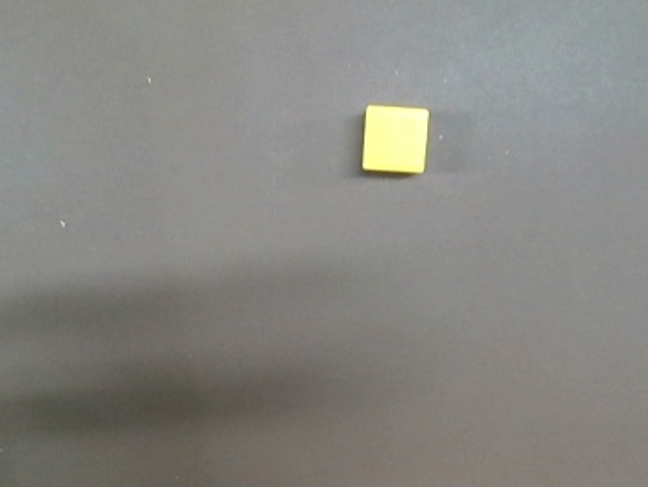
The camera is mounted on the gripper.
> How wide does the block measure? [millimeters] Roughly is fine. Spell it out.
fifty-seven millimetres
